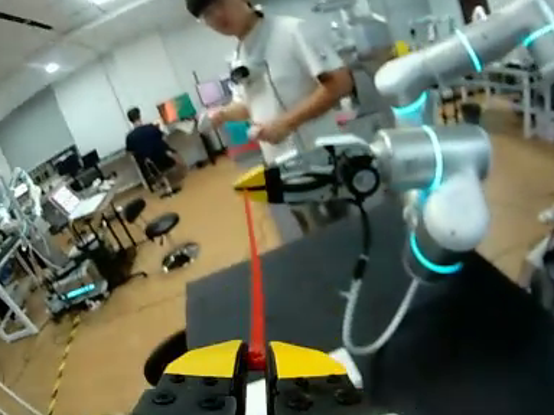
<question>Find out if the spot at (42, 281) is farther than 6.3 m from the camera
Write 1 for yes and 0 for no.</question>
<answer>0</answer>
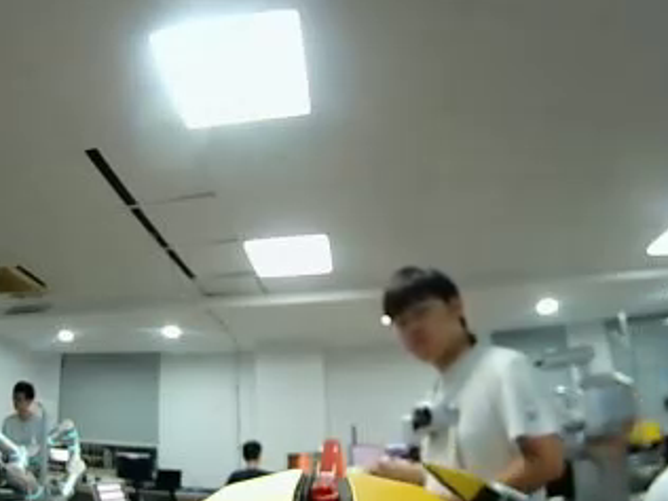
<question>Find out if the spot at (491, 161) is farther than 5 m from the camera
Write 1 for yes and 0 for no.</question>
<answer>0</answer>
